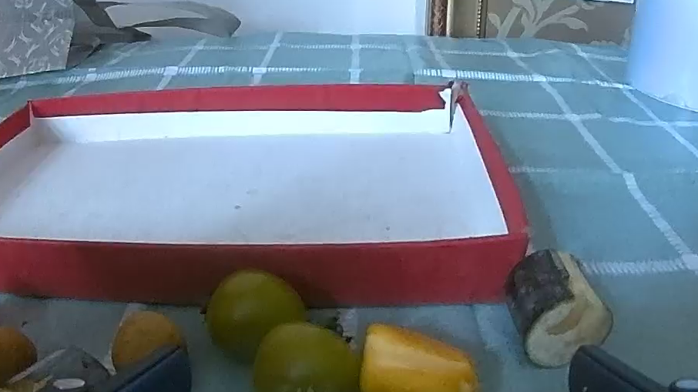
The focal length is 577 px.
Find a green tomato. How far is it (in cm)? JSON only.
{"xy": [303, 369], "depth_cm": 16.8}
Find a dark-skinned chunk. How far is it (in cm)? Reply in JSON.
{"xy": [559, 308], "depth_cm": 19.3}
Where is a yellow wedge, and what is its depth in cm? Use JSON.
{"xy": [416, 374], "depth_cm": 17.3}
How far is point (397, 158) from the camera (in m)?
0.353
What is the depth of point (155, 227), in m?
0.281
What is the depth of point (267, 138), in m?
0.375
